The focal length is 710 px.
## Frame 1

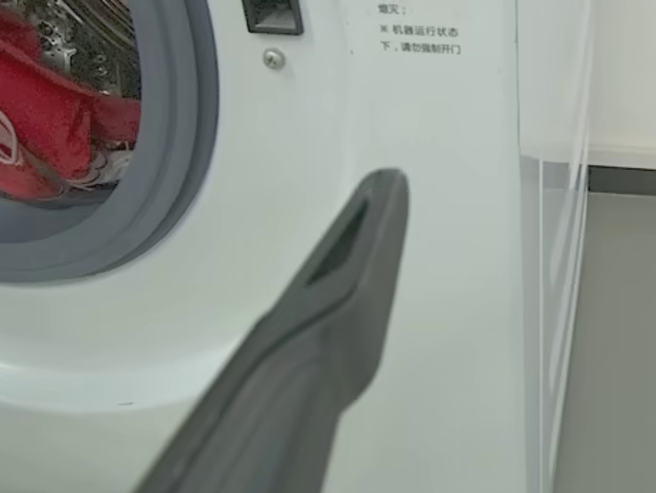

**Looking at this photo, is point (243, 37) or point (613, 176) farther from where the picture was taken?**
point (613, 176)

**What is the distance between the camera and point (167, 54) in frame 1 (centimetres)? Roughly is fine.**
about 32 cm

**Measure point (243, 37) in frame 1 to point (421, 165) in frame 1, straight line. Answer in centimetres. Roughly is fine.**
about 9 cm

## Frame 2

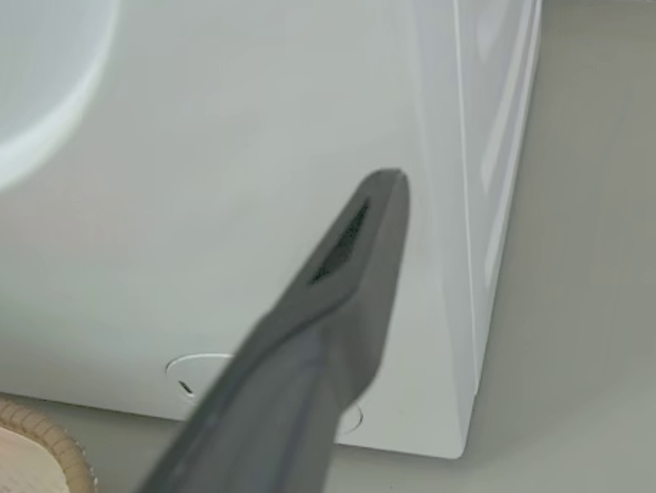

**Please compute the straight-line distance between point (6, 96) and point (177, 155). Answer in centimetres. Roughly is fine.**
about 8 cm

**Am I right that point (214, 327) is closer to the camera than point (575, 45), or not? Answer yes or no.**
yes

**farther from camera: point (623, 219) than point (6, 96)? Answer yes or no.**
yes

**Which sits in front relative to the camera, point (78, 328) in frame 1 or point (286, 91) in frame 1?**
point (286, 91) in frame 1

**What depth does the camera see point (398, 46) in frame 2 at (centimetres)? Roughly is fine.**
about 21 cm

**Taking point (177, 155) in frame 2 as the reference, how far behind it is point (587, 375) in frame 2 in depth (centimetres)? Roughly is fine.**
about 22 cm

